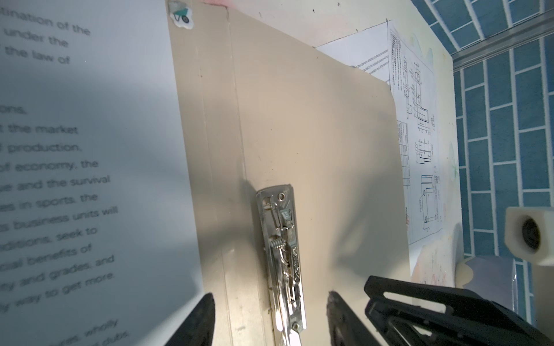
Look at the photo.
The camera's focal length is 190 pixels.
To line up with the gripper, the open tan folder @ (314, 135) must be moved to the left in this image.
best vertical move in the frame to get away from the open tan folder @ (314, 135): down
